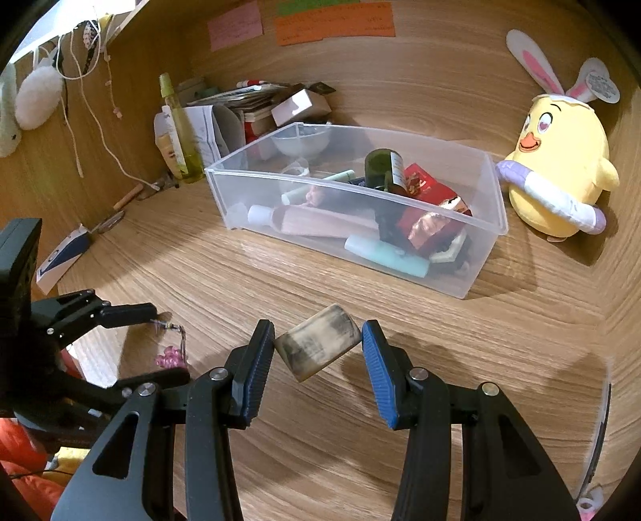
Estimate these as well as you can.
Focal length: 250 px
Operator: Which side of centre, left or right, is the only one the charm is present in?
Robot: left
Operator: After rotating the photo 90 degrees clockwise, is the smudged beige block @ (319, 347) higher or lower than the charm?
Robot: lower
